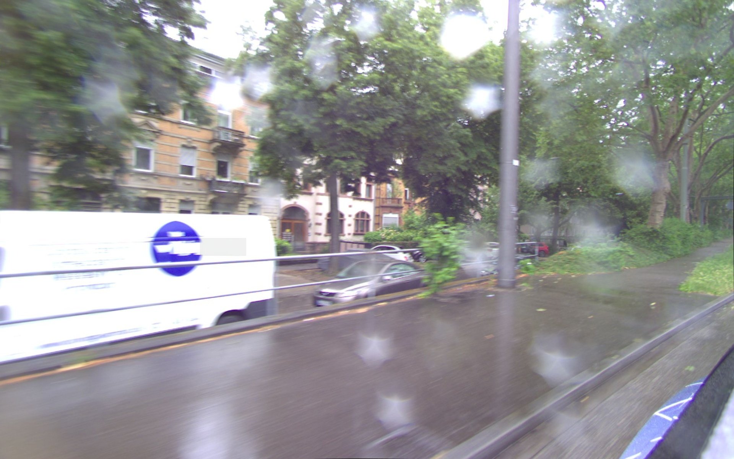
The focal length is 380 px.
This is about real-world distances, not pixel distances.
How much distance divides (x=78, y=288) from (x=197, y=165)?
22.6 metres

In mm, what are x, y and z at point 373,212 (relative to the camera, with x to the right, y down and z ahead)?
(1201, -1219, 39190)

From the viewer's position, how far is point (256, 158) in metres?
19.3

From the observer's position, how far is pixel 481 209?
2298cm

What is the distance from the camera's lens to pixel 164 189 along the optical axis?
79.7ft

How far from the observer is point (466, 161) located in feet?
68.3

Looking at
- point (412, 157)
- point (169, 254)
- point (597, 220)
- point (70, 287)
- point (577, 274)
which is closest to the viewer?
point (70, 287)

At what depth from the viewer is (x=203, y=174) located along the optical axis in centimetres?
2629

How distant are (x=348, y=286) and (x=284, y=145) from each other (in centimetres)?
1020

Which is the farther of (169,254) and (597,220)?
(597,220)

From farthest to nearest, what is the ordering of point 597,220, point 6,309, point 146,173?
point 597,220 > point 146,173 > point 6,309

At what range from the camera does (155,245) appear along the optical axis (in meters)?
5.99

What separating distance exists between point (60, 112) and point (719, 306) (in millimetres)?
13330

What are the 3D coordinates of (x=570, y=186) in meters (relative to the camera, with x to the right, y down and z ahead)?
(21.33, -3.79, 38.82)

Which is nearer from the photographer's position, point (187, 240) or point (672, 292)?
point (187, 240)

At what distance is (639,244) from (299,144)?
16.5m

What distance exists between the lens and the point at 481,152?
2079 centimetres

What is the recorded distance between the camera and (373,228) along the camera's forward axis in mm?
39213

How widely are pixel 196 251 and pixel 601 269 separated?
11716 mm

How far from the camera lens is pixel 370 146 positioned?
18.1 metres

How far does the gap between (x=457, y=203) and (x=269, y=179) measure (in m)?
12.9

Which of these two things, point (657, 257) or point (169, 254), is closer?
point (169, 254)

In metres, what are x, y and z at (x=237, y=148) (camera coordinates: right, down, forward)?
(-9.05, -5.33, 27.62)
